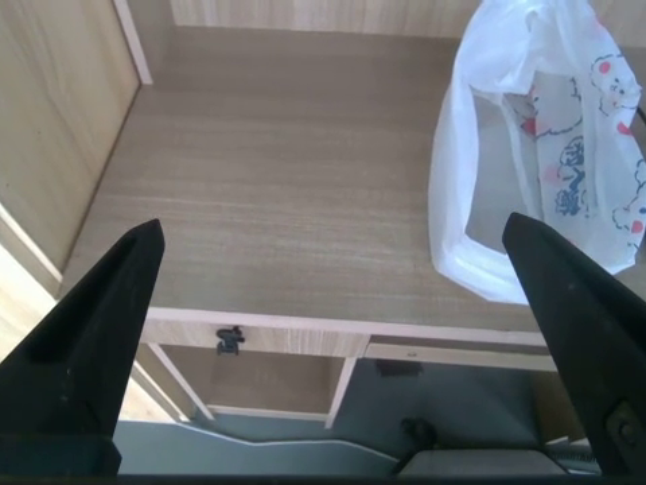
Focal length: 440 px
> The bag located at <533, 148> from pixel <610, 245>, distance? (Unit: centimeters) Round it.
about 18 cm
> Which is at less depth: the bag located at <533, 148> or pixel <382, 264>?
pixel <382, 264>
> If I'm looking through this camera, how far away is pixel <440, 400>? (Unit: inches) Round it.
about 42 in
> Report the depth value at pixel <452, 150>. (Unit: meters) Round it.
about 0.40 m
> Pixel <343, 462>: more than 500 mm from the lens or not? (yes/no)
yes
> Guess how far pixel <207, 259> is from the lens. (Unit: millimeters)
about 434 mm
